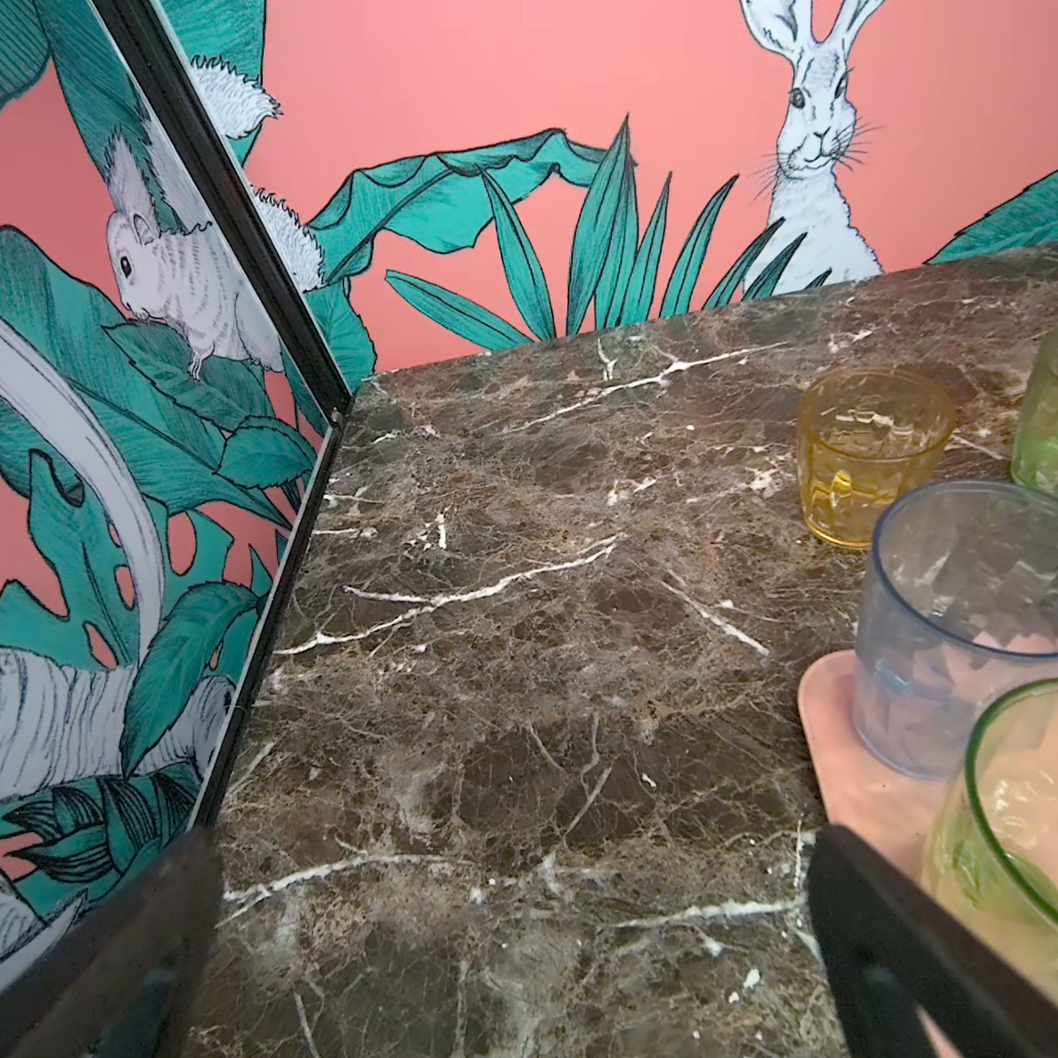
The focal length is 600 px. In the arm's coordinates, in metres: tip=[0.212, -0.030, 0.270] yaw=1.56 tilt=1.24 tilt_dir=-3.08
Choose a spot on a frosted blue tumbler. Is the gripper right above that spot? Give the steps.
Frosted blue tumbler: pixel (998, 581)
Where the gripper would land: (629, 1043)
Error right in the image ≈ 0.191 m
Error up in the image ≈ 0.133 m
Image right, in the arm's axes = (cos(yaw), sin(yaw)) = (cos(1.56), sin(1.56)) = (0.011, 1.000)
Image up, in the arm's axes = (-sin(yaw), cos(yaw)) = (-1.000, 0.011)
Move = error right · image right + error up · image up = 0.191 · (0.011, 1.000) + 0.133 · (-1.000, 0.011) = (-0.131, 0.192) m
New position = tip + move = (0.212, -0.030) + (-0.131, 0.192) = (0.081, 0.162) m
Distance to move = √((-0.131)² + 0.192²) = 0.232 m
Lined up (within 0.02 m)? 0.232 ≥ 0.02, so no
